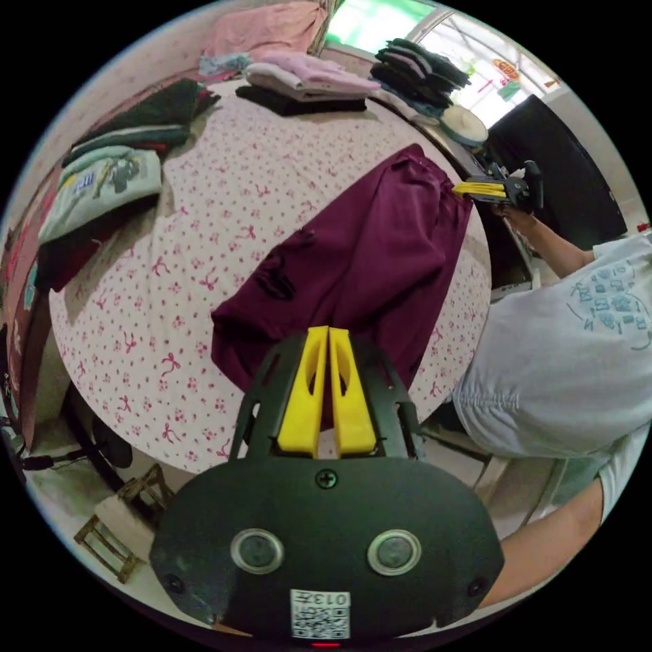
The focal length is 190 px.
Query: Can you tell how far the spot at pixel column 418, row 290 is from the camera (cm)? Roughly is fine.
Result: 33
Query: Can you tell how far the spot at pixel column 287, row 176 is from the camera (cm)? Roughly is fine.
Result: 31
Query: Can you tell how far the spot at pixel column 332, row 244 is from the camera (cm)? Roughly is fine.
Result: 30
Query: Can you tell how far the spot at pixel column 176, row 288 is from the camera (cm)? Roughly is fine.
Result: 23
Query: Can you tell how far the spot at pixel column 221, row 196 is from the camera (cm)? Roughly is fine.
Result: 27
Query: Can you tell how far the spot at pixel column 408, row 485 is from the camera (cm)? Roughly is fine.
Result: 4
